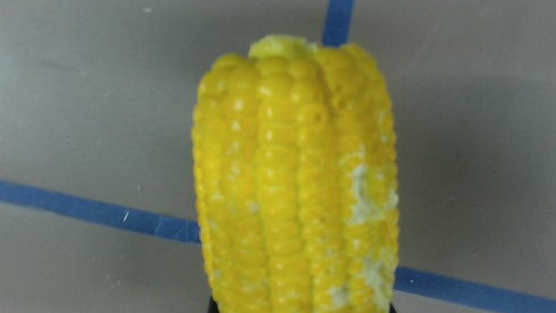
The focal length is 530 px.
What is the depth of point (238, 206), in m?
0.122
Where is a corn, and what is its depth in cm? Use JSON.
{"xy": [295, 170], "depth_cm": 11.9}
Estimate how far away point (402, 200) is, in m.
0.210
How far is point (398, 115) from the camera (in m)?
0.208
